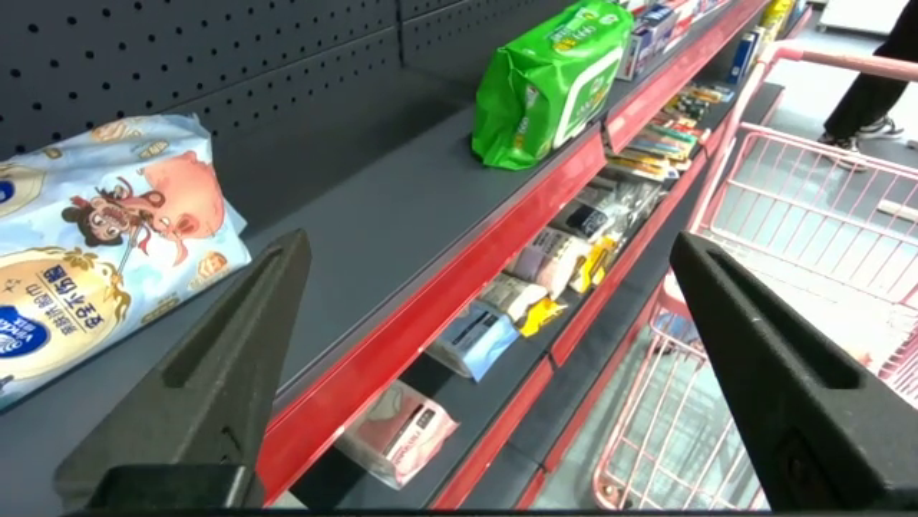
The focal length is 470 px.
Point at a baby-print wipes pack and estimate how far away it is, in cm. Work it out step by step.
Pixel: (93, 246)
Endpoints: (52, 144), (130, 334)
Size in pixels = sqrt((130 - 52)^2 + (334 - 144)^2) = 205 px
True size: about 12.4 cm
Distance = focal length * true size / size in pixels = 470 * 12.4 / 205 = 28.4 cm
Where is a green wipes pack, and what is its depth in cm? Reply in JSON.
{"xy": [552, 79], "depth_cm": 39.5}
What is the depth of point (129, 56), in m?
0.423
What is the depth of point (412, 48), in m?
0.685
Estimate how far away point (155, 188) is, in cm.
28.5
